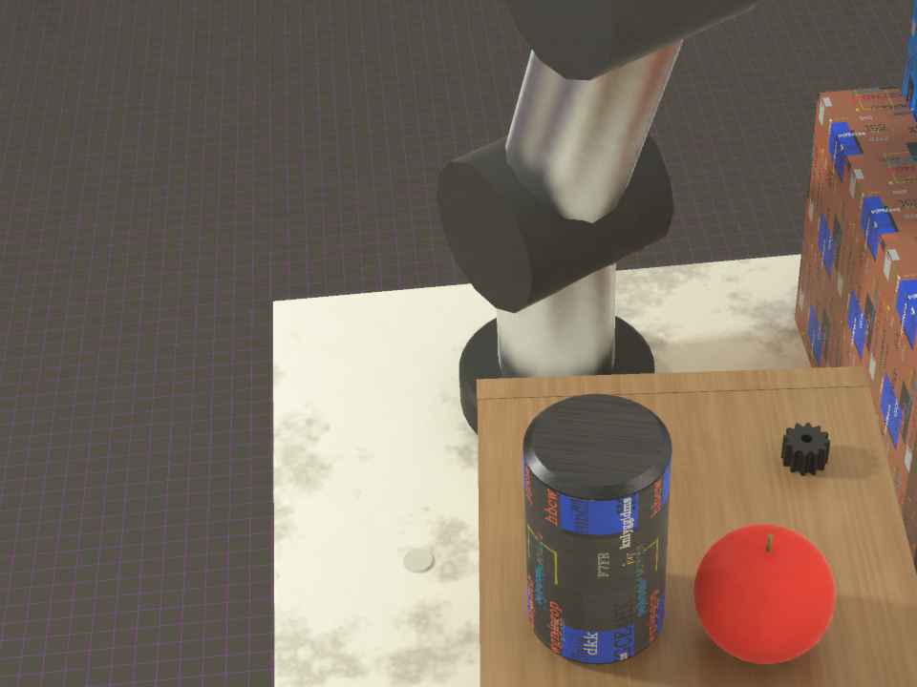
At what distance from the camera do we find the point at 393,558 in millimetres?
1139

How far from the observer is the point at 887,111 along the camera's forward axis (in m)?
1.14

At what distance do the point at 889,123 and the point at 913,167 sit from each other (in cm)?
4.9

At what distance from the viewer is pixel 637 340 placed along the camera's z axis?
4.048 feet

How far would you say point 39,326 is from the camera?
2.74 m

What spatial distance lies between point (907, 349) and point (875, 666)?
0.25 meters

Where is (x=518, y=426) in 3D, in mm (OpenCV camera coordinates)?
(33, 45, 958)

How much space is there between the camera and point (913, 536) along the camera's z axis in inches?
40.81

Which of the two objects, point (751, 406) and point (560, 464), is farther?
point (751, 406)

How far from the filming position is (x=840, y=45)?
3.23m

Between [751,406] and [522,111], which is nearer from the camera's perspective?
[751,406]

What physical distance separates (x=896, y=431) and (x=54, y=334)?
1892 millimetres

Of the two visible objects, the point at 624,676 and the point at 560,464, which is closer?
the point at 560,464

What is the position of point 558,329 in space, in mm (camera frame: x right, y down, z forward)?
(65, -9, 1149)

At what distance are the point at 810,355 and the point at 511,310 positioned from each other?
26.0cm

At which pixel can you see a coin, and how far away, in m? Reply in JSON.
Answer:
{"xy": [417, 560], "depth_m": 1.134}

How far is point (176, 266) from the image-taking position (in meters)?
2.83

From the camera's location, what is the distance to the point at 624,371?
121.0cm
